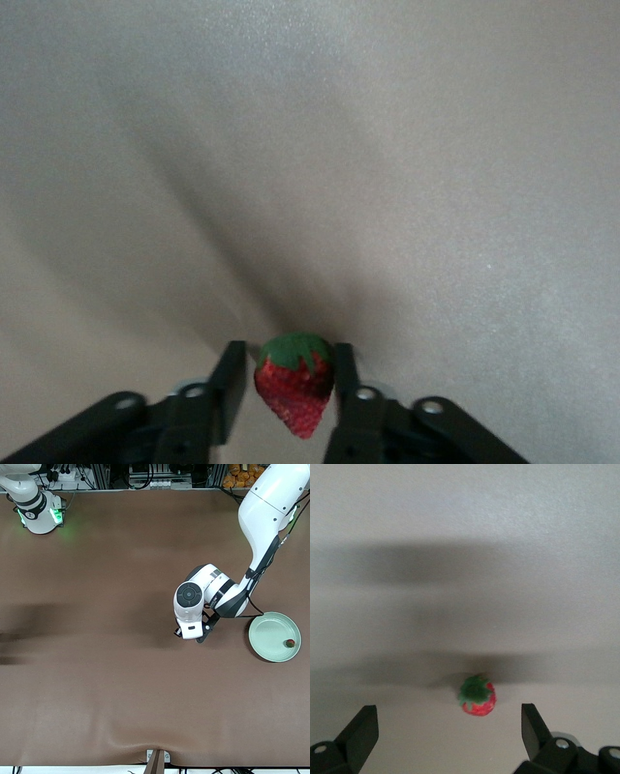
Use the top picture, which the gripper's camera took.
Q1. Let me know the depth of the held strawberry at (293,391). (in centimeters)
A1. 13.7 centimeters

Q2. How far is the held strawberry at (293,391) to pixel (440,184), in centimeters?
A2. 9.5 centimeters

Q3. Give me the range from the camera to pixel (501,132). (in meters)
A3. 0.138 meters

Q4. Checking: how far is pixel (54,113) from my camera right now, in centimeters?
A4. 15.6 centimeters

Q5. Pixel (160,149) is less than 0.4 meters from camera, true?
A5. yes

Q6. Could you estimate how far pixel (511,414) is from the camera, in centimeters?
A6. 15.2 centimeters

